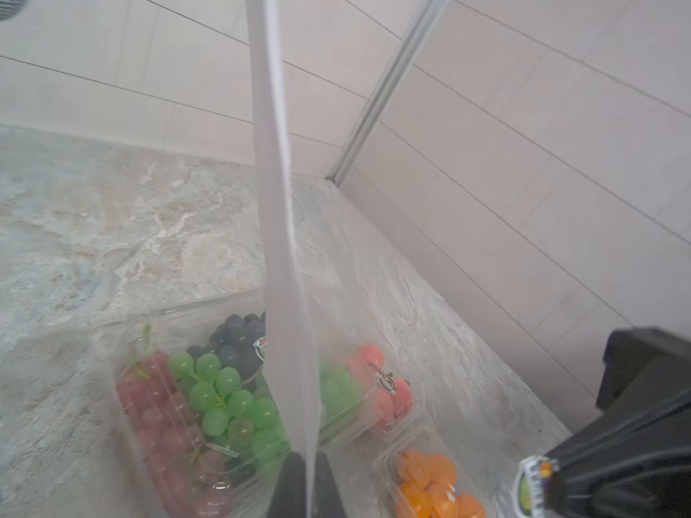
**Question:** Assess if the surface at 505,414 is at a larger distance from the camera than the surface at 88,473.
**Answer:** yes

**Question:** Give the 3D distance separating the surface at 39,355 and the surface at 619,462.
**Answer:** approx. 0.351 m

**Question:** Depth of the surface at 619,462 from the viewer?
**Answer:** approx. 0.143 m

